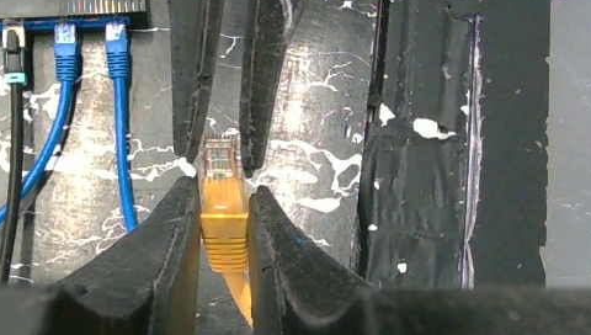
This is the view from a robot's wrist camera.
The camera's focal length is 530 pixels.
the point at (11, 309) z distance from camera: 3.2 centimeters
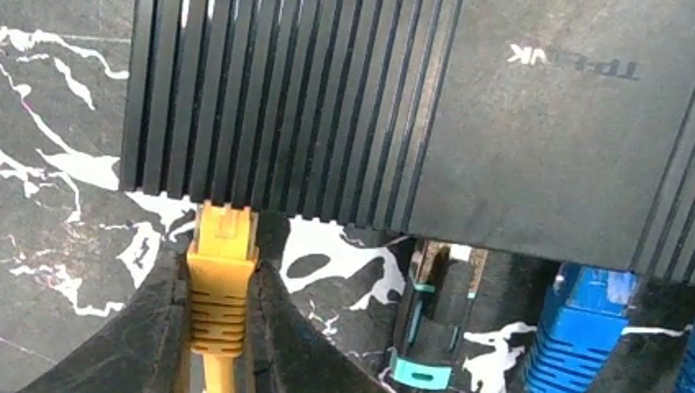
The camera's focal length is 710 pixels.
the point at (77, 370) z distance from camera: 8.3 centimeters
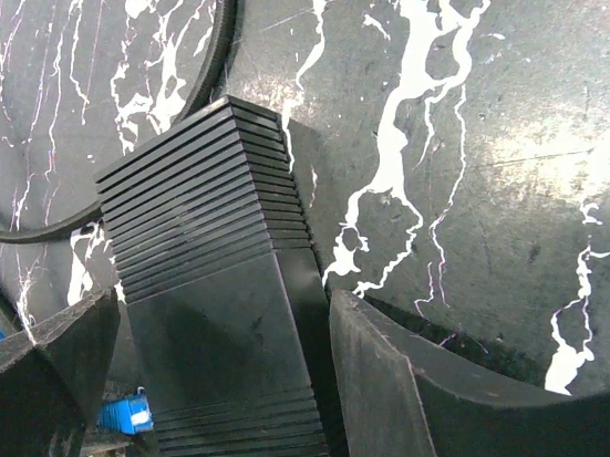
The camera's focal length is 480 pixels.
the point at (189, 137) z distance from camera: 15.3 centimeters
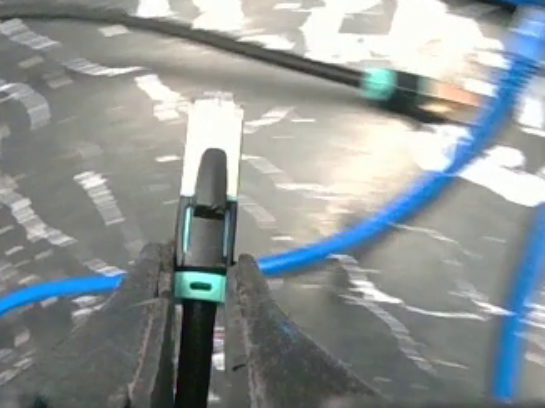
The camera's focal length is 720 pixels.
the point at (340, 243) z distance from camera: 26.3 centimeters
